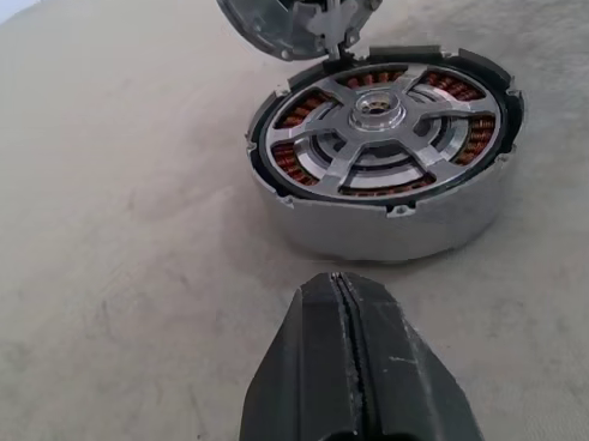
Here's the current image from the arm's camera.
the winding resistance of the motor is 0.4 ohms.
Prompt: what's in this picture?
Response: an open round motor with copper coils sits on a pale surface, with a dark gripper in front of it.

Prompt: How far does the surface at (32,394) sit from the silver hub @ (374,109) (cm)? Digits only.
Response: 14.3

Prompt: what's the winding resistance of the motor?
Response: 0.4 ohms

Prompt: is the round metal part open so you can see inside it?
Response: yes, its top is open and the inside is showing.

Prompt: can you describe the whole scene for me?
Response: a round silver motor with a spoked center and copper coils sits on a plain beige-grey surface. a shiny metal piece is partly visible above it at the top edge. the dark tip of a gripper points toward it from the bottom.

